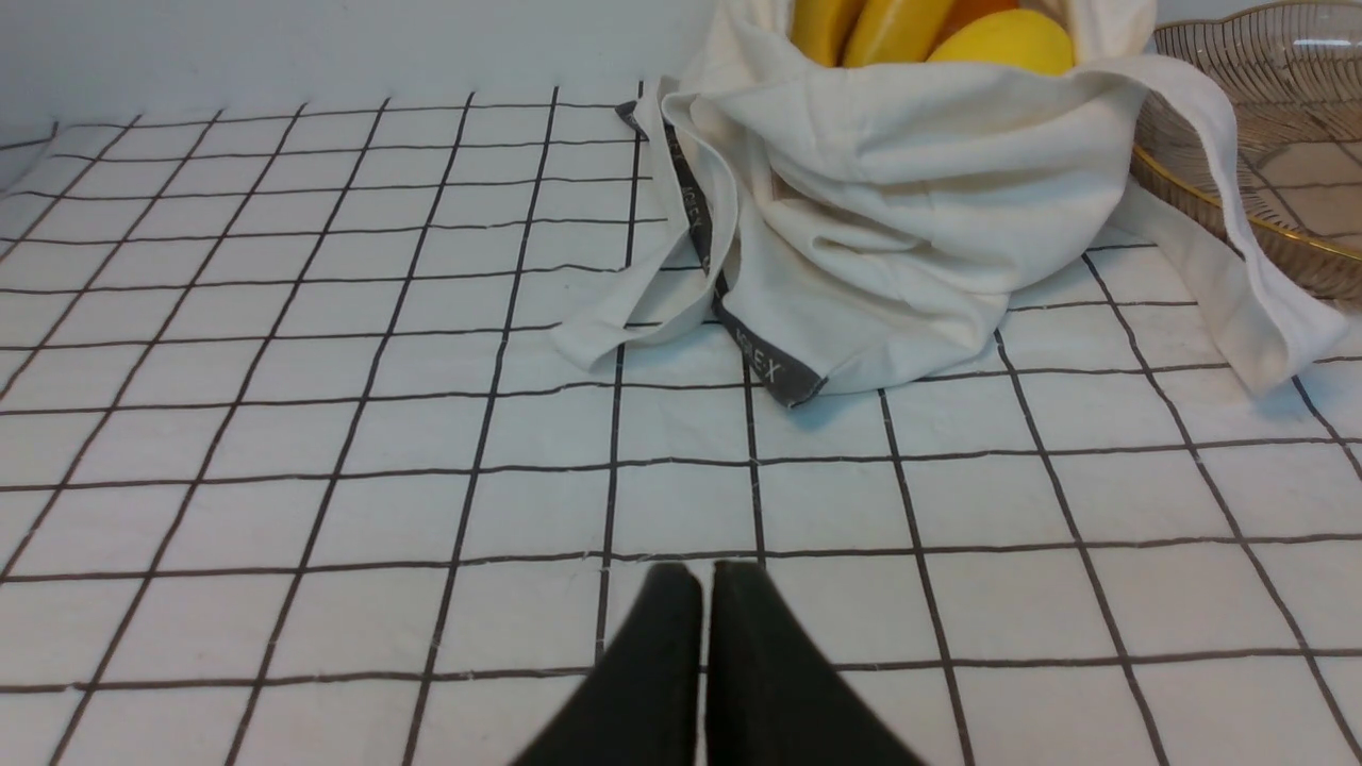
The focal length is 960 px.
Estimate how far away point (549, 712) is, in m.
0.257
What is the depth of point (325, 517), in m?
0.312
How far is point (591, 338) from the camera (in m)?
0.360
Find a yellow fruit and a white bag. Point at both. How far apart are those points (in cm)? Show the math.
Yellow fruit: at (1018, 38), depth ≈ 38.7 cm
White bag: at (886, 189), depth ≈ 35.7 cm
Offset across the image ≈ 8.9 cm
Depth offset = 38.7 - 35.7 = 3.0 cm
Total distance = √(offset across the image² + depth offset²) = √(8.9² + 3.0²) = 9.4 cm
